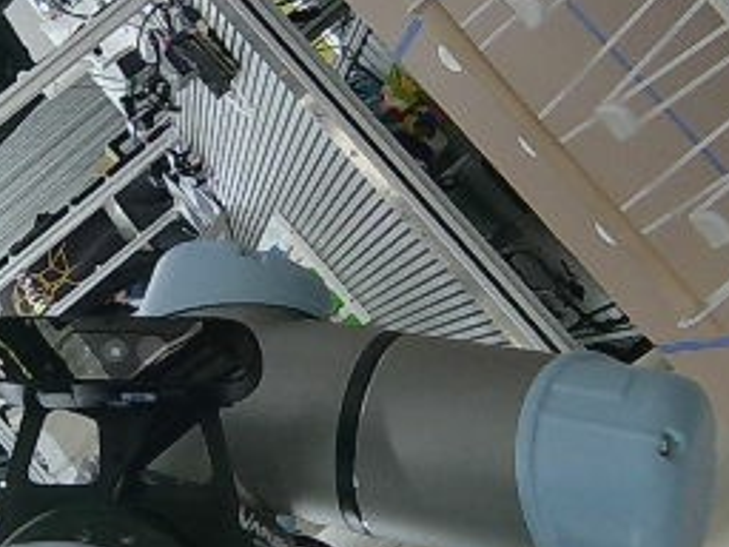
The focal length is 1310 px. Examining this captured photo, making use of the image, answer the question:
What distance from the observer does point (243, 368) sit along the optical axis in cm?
41.4

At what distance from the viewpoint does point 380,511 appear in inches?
18.74

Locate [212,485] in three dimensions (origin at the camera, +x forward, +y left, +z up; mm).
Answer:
(417, 48, -68)

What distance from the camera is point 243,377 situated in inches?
16.34

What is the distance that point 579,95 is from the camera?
109.1 centimetres

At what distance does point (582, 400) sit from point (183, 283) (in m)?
0.182

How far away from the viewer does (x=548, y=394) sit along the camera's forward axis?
46.0 centimetres

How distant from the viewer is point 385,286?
2.386m

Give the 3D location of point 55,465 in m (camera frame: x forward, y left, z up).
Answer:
(0.421, 0.101, -0.063)

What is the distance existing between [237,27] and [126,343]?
1.591 metres

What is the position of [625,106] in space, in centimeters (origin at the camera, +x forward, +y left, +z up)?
(102.8, -19.4, 12.6)

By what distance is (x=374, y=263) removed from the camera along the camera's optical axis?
231.6 cm

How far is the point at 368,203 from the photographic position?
2.056m

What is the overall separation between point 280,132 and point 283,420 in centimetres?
174.8

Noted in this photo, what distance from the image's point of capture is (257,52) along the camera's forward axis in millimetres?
1960
